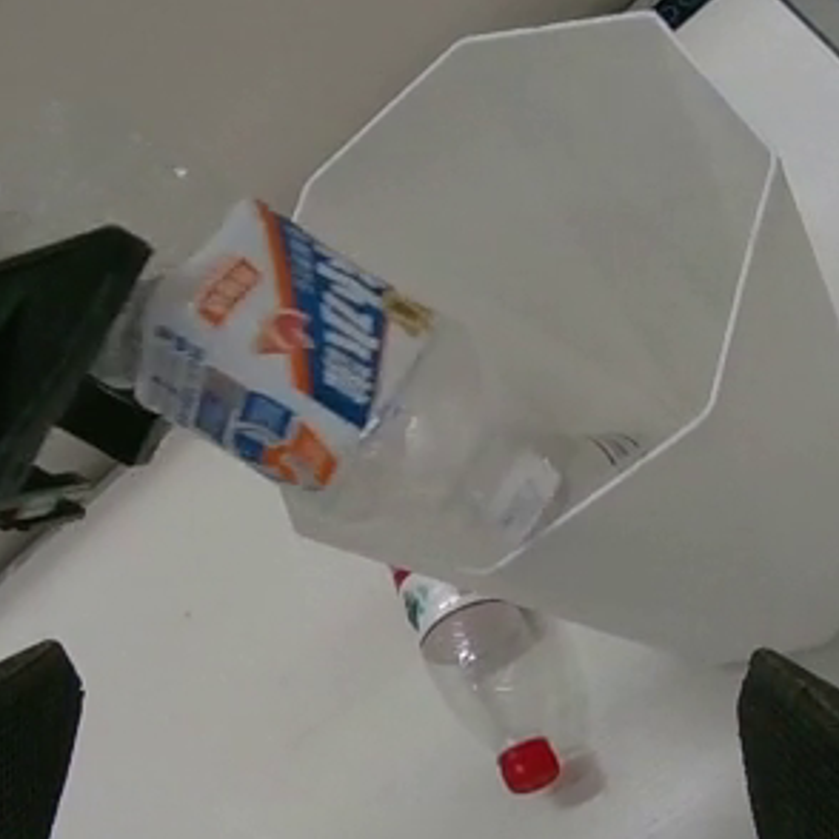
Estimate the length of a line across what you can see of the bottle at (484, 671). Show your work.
True size ≈ 8.4 cm
Opposite edges: (440, 694), (560, 634)
Apparent size = √((560 − 440)² + (694 − 634)²) = 134 px
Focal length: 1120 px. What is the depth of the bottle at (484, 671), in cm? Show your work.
Depth = focal length × true size ÷ apparent size = 1120 × 8.4 ÷ 134 = 70.2 cm
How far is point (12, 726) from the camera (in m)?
0.13
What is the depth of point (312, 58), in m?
0.76
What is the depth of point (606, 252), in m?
0.53
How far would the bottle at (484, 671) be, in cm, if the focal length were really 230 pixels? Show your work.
Depth = focal length × true size ÷ apparent size = 230 × 8.4 ÷ 134 = 14.4 cm
